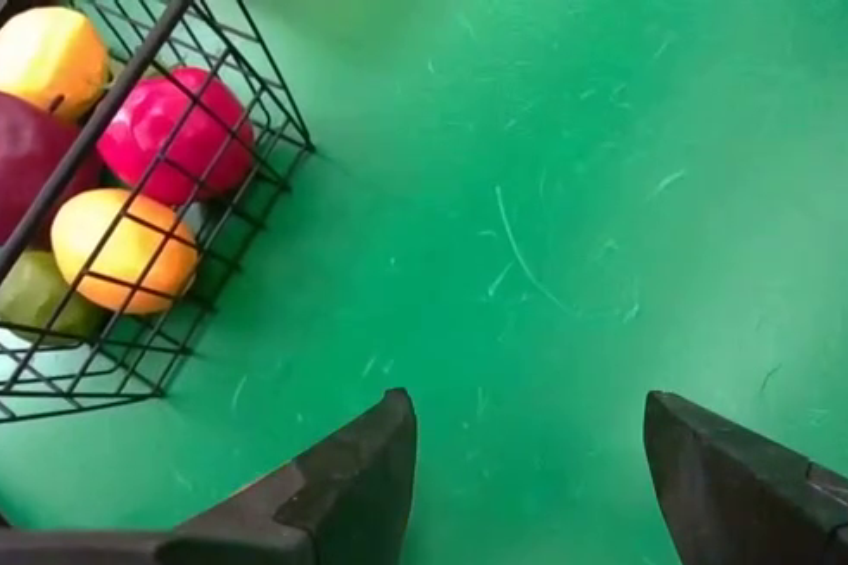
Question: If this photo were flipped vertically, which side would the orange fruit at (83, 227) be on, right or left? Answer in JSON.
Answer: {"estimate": "left"}

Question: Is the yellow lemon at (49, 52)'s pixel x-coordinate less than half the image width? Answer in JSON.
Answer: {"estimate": "yes"}

